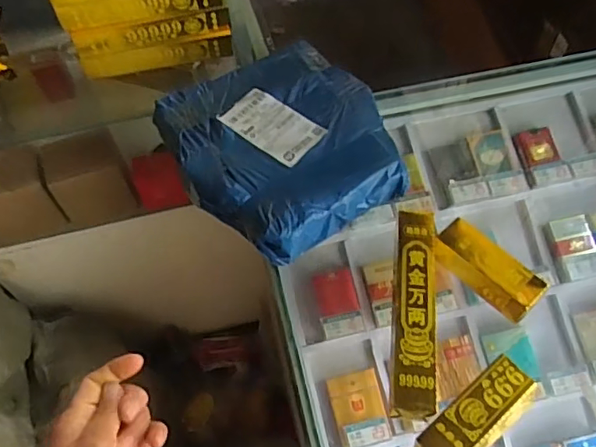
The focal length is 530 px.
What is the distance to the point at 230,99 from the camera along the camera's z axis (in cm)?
70.4

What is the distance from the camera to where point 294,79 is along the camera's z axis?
718mm

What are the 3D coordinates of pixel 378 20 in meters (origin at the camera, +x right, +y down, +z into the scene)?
(0.350, -0.885, 2.326)

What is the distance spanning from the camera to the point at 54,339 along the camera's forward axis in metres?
1.07

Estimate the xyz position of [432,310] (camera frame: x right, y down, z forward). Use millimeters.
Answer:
(141, 92, 562)

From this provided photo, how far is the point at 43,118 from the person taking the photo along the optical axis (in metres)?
1.09

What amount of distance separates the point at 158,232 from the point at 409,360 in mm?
932

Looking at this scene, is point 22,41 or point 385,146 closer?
point 385,146

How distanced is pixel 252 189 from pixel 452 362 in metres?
0.35

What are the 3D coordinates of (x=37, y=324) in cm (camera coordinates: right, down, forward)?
(-51.5, 19.9, 105.2)

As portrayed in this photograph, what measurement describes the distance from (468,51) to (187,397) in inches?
58.48

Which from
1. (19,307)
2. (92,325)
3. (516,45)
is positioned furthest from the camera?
(516,45)

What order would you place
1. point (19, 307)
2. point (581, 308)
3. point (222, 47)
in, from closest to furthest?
point (581, 308) → point (222, 47) → point (19, 307)

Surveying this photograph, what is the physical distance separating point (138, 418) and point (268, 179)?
318mm

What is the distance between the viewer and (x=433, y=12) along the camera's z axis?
206.3 cm

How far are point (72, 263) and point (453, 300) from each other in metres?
0.90

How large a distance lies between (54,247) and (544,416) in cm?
102.1

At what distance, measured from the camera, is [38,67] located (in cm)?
106.0

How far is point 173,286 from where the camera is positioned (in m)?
1.38

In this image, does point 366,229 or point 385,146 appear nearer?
point 385,146

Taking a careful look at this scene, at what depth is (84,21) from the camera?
29.45 inches

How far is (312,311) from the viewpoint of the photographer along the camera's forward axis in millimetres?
728

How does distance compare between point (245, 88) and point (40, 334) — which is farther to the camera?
point (40, 334)
